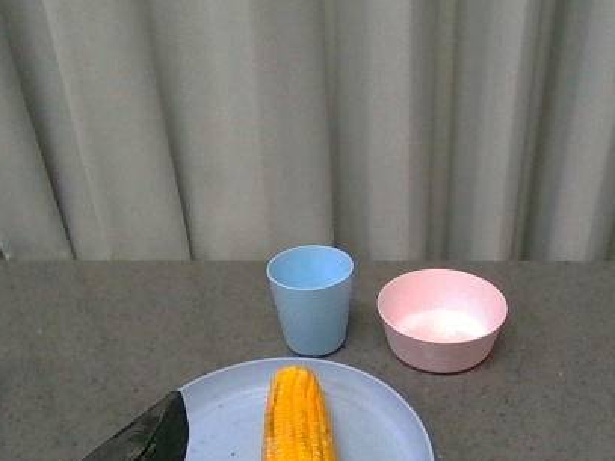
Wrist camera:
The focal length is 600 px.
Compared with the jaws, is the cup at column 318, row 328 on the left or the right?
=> left
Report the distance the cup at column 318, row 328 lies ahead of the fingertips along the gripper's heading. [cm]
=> 36.7
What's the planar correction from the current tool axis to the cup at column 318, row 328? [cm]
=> left 5.9 / down 24.5
